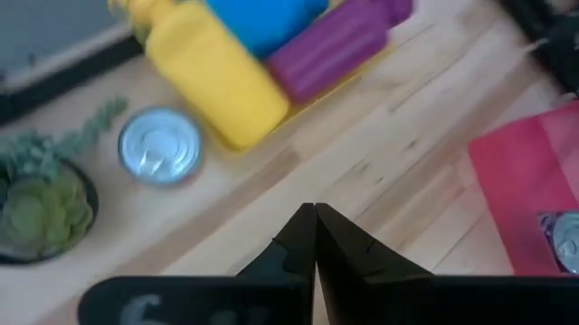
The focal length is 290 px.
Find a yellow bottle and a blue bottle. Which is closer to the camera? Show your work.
Yellow bottle: at (200, 58), depth ~ 26.1 cm
Blue bottle: at (264, 22), depth ~ 33.5 cm
Depths: 26.1 < 33.5
Closer to the camera: yellow bottle
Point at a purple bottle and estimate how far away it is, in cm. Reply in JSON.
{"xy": [345, 39], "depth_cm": 31.6}
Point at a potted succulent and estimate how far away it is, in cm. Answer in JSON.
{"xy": [49, 199], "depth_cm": 24.4}
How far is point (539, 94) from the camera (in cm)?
49.5
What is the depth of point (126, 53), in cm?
33.9
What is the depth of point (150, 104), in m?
0.347
